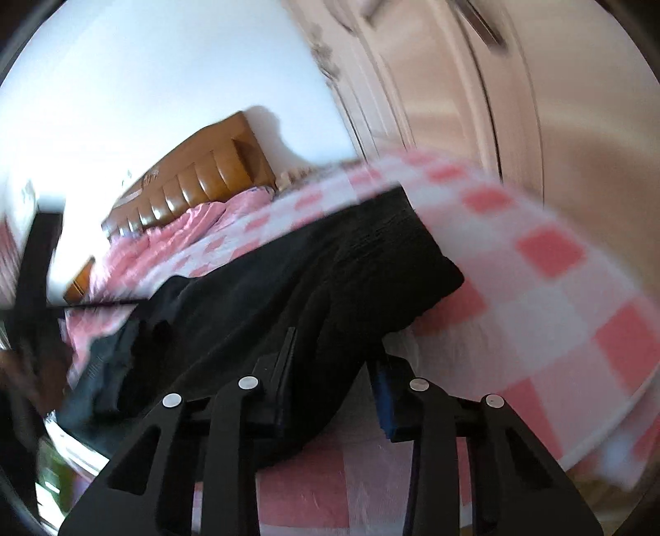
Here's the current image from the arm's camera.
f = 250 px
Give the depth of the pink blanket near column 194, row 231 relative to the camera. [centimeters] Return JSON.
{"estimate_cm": 113.2}
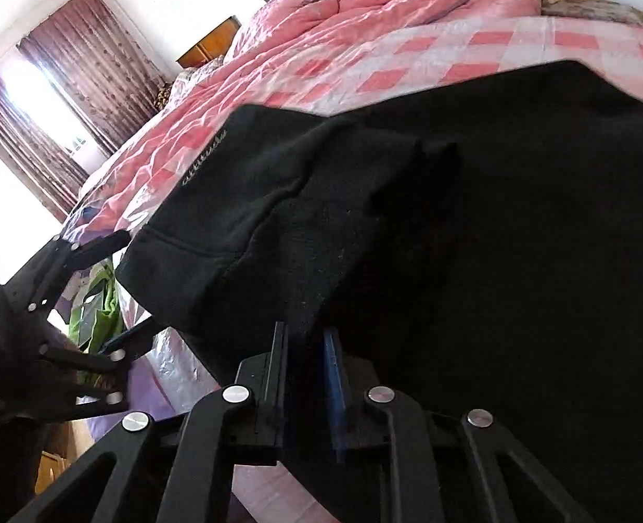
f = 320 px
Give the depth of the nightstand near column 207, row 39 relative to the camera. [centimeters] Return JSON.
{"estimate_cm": 257.3}
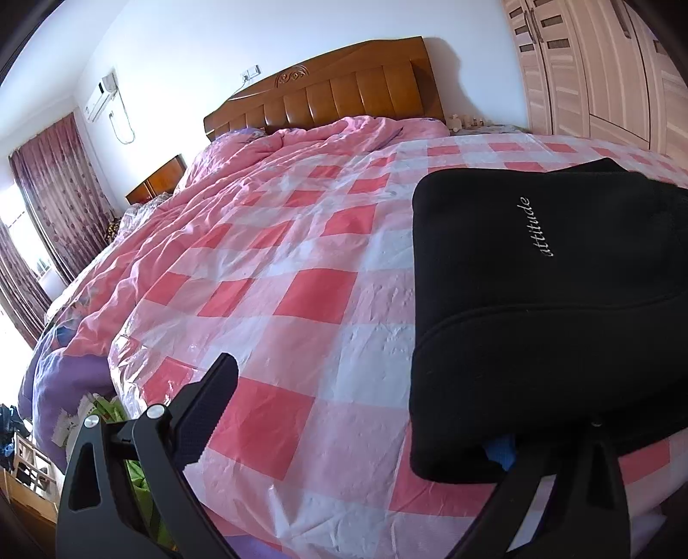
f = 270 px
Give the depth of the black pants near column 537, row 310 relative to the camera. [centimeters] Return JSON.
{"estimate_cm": 8.7}
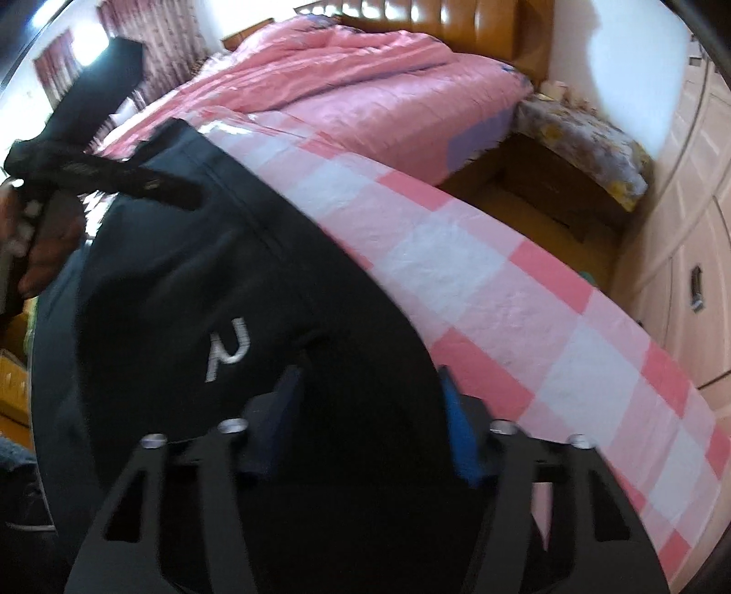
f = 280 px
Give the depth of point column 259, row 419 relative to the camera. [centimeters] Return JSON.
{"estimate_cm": 7.7}
